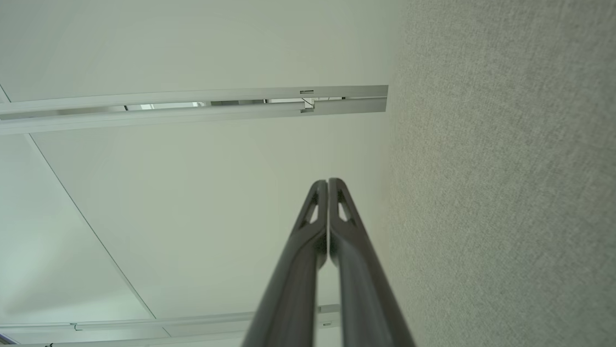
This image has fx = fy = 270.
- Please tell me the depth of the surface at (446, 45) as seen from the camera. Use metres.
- 0.220 m
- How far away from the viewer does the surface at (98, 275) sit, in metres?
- 1.153 m
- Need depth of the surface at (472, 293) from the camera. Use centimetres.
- 20.5 cm
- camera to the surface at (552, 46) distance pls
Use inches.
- 5.0 in
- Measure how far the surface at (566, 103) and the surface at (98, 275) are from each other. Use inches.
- 59.4 in
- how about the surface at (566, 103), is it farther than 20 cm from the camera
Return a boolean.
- false
